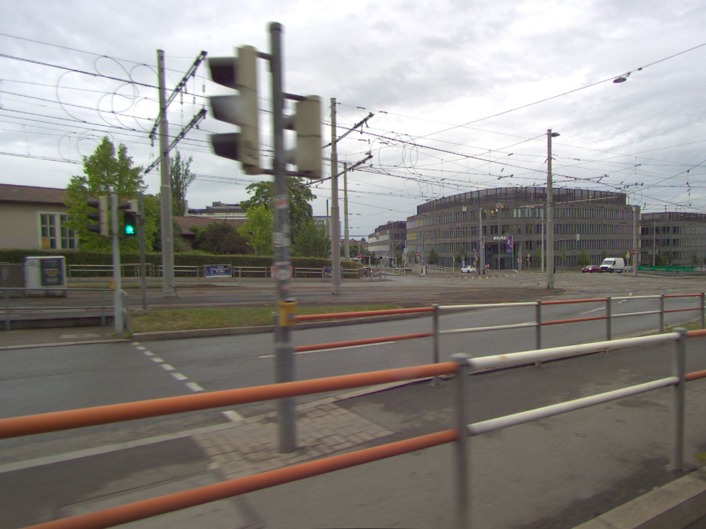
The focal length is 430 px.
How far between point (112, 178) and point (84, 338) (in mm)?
28243

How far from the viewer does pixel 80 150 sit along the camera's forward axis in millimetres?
33943

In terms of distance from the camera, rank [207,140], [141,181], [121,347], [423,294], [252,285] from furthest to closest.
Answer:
[141,181], [252,285], [423,294], [121,347], [207,140]

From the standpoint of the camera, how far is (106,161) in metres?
33.7

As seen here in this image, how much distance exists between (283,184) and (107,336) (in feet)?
26.7

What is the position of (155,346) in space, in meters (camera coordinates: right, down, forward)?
(-3.82, 1.53, 8.57)

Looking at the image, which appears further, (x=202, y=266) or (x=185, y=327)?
(x=202, y=266)

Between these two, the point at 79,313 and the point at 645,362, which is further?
the point at 79,313

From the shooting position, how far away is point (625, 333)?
10357 mm

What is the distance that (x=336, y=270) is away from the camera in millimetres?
21249

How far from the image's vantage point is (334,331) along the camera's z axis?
35.1ft

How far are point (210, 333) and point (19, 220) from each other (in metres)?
43.6

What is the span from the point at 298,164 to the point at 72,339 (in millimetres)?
8104

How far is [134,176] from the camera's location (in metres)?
35.5

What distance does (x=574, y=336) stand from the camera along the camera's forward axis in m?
9.95

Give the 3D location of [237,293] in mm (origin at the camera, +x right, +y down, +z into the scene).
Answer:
(-4851, 1166, 18432)

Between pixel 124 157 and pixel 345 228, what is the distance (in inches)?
888

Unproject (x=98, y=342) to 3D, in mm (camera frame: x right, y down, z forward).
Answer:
(-5239, 1556, 9142)

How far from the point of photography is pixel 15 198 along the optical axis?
4273 centimetres

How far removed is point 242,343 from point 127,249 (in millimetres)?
27905

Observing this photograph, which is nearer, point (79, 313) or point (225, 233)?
point (79, 313)

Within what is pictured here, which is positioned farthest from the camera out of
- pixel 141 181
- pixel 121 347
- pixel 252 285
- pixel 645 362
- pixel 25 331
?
pixel 141 181

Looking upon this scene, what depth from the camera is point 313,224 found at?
2049 inches
